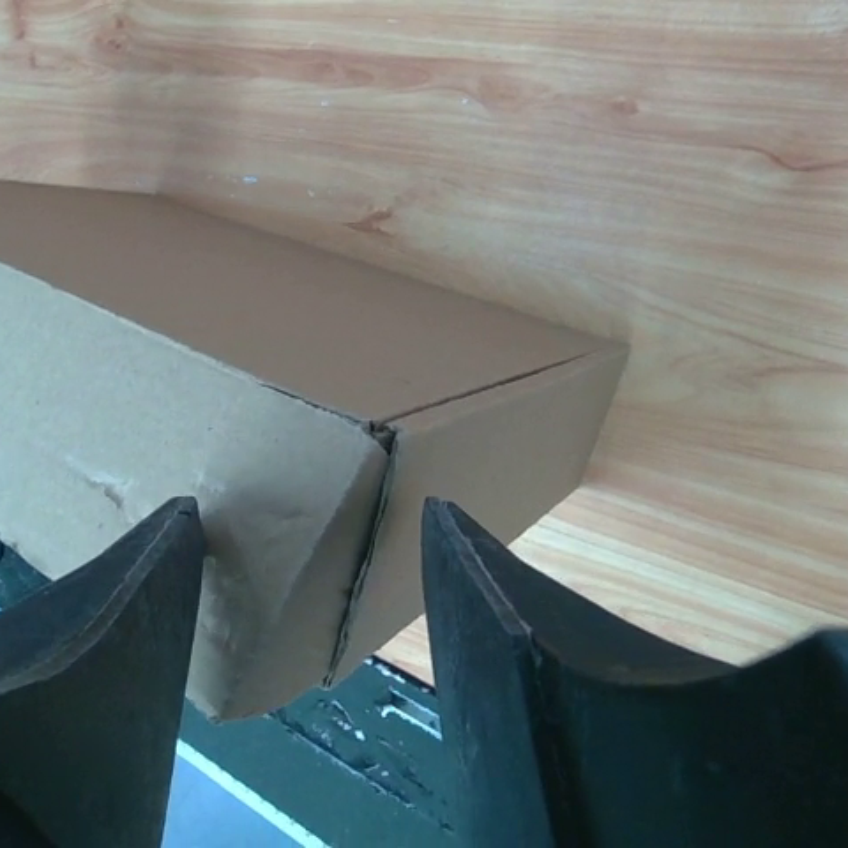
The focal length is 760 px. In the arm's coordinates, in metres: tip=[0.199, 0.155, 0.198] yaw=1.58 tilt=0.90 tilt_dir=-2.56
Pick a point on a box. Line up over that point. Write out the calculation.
Box: at (154, 336)
Spot straight below the gripper: (282, 511)
Gap right in the picture: about -0.038 m
Gap up in the picture: about 0.032 m
Picture right, in the arm's axes = (cos(yaw), sin(yaw)) = (cos(1.58), sin(1.58)) = (-0.009, 1.000)
Picture up, in the arm's axes = (-sin(yaw), cos(yaw)) = (-1.000, -0.009)
Move = gap right * picture right + gap up * picture up = -0.038 * (-0.009, 1.000) + 0.032 * (-1.000, -0.009) = (-0.032, -0.038) m
Target = tip + move = (0.199, 0.155) + (-0.032, -0.038) = (0.167, 0.117) m
Distance to move = sqrt((-0.032)^2 + (-0.038)^2) = 0.050 m
Lined up before the move (within 0.02 m)? 0.050 >= 0.02, so no
